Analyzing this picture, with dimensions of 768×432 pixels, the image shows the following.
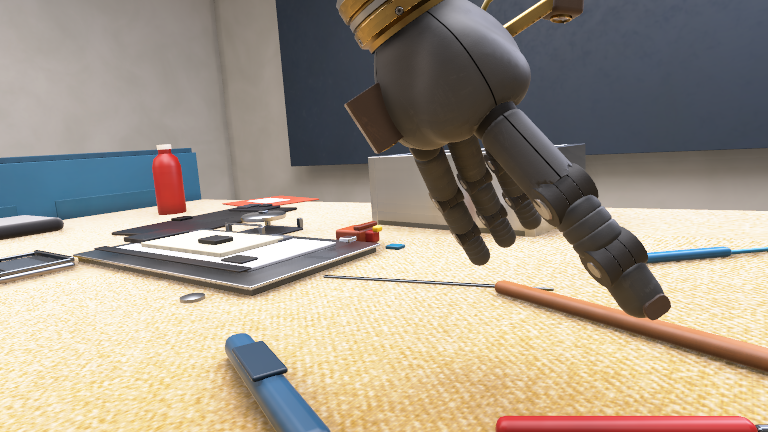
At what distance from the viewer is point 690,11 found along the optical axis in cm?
178.8

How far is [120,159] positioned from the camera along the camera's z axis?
1.653 metres

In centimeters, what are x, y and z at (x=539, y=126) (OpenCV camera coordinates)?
(68.6, -39.5, 217.2)

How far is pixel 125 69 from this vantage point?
3064 millimetres

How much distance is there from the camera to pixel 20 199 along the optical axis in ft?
4.686

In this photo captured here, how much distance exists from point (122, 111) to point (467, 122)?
3.340 m

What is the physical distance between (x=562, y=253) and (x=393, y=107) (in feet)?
1.642

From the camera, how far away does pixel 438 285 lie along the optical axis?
0.564 m

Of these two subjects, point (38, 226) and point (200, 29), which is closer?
point (38, 226)

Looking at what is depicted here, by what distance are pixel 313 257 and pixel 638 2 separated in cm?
182.3

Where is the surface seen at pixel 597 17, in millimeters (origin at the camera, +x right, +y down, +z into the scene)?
(854, -794, 1969)

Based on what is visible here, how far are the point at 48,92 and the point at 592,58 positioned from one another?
280.6cm

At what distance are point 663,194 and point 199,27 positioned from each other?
10.166ft

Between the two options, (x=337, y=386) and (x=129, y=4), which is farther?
(x=129, y=4)

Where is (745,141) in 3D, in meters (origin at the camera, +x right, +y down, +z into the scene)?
(1.287, -0.265, 1.753)

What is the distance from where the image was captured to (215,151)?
3.603 meters

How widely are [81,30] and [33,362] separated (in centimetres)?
308.1

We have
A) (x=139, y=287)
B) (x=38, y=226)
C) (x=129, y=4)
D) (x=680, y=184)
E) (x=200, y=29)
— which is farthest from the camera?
(x=200, y=29)

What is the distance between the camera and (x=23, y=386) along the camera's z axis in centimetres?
37.6

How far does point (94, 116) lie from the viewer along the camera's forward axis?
2928mm

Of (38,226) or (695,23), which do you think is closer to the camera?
(38,226)

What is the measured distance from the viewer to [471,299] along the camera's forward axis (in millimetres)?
507

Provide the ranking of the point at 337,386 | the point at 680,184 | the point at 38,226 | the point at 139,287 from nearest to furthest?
1. the point at 337,386
2. the point at 139,287
3. the point at 38,226
4. the point at 680,184
